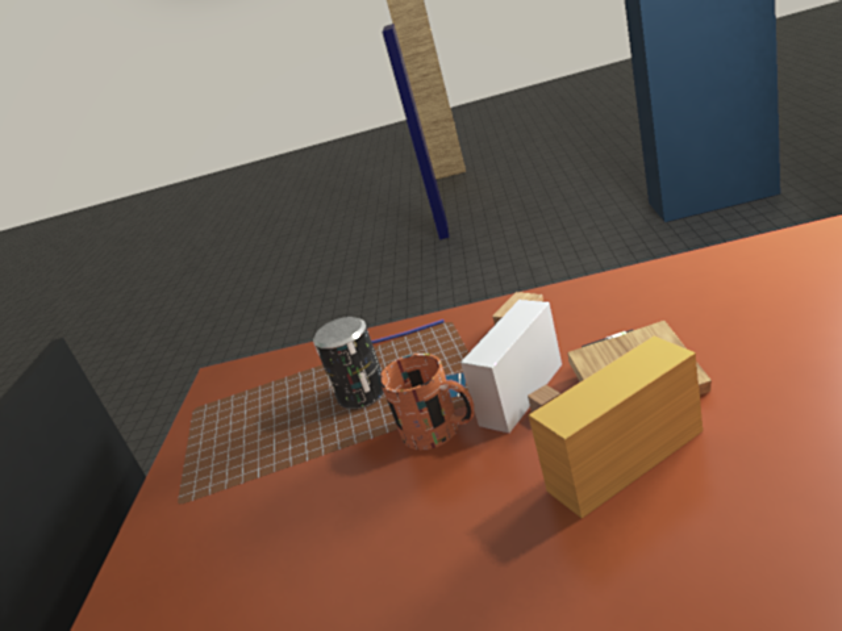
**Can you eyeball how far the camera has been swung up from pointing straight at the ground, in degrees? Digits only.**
62

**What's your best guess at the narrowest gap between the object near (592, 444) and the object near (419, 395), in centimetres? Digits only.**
13

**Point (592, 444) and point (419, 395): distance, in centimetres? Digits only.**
22

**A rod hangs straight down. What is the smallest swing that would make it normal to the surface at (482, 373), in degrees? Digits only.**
90

